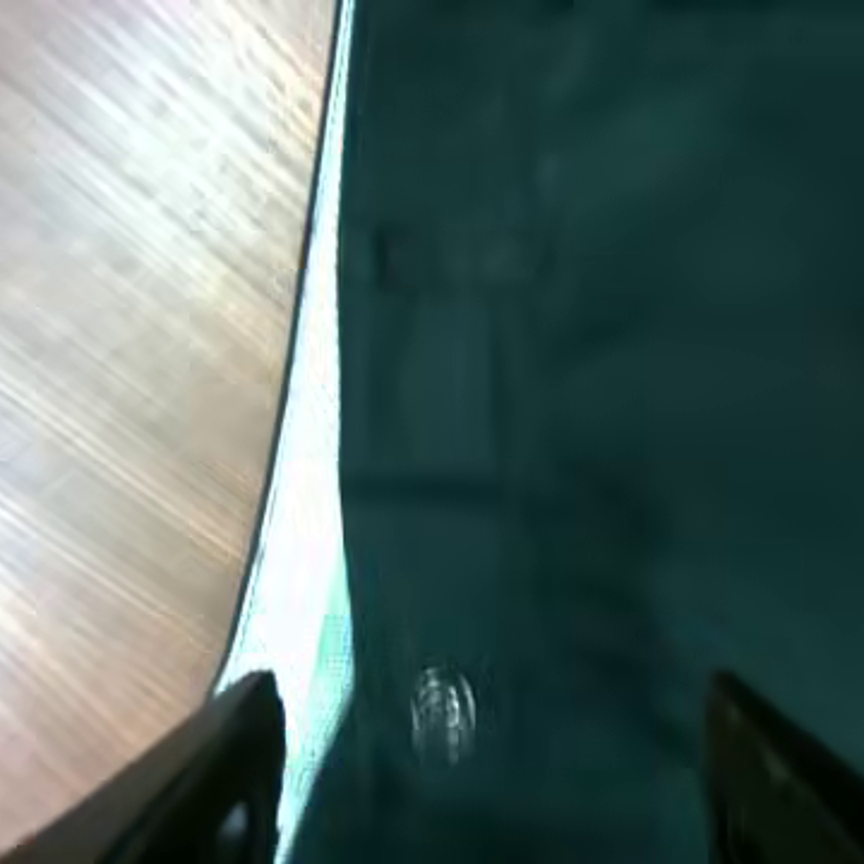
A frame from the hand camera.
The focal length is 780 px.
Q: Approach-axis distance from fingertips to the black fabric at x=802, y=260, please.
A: 11.7 cm
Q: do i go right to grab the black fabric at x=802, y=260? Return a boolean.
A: True
